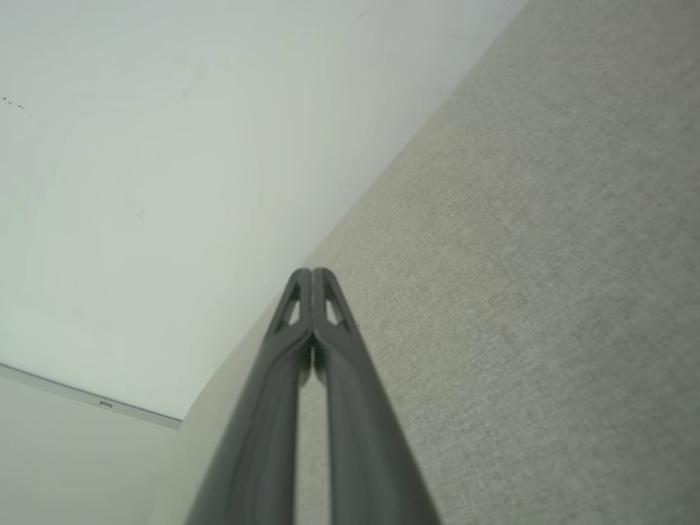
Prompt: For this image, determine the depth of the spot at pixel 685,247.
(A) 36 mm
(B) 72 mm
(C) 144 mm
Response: C

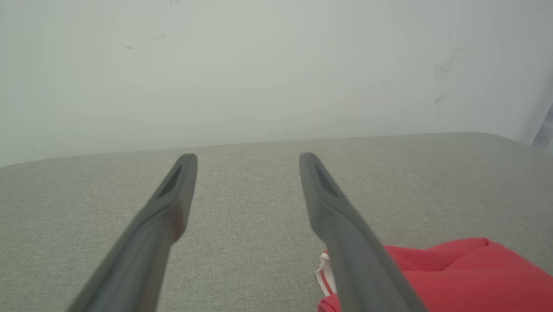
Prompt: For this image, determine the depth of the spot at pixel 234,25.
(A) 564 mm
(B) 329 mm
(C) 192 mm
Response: A

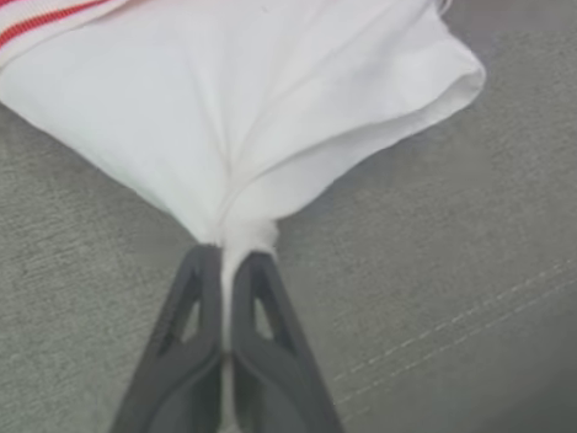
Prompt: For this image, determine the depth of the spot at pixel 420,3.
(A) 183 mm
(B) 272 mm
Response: A

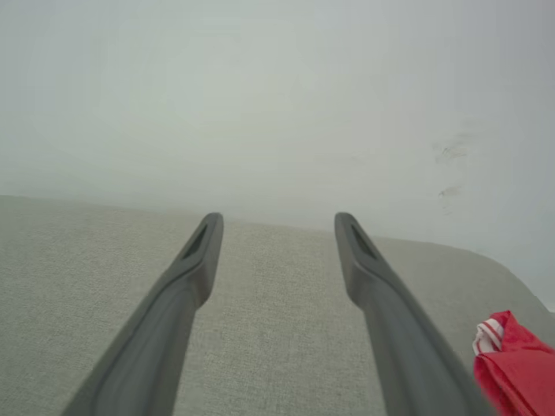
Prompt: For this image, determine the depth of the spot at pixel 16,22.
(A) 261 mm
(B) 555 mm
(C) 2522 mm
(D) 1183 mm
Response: B

